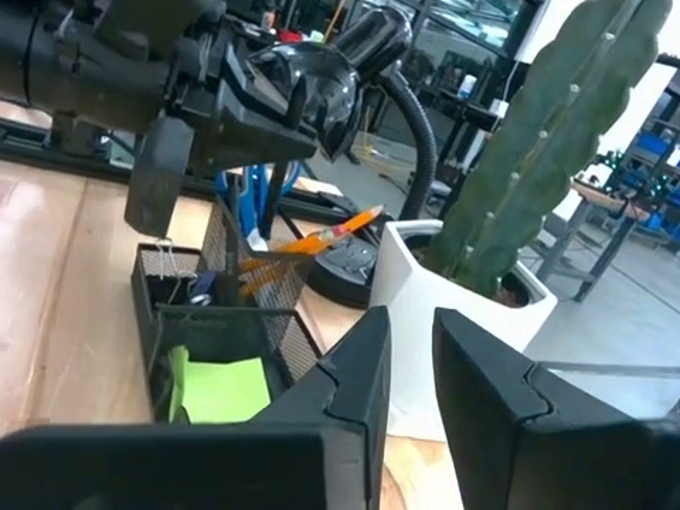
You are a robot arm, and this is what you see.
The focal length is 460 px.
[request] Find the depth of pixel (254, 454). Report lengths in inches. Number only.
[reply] 1.3
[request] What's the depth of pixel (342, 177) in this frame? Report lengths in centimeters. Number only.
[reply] 393.7
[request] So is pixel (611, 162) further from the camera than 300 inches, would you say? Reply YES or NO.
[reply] NO
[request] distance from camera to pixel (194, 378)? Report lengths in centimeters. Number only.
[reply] 32.6
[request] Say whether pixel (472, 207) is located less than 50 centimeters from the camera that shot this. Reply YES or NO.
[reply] YES
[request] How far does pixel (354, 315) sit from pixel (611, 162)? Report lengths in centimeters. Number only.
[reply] 351.7
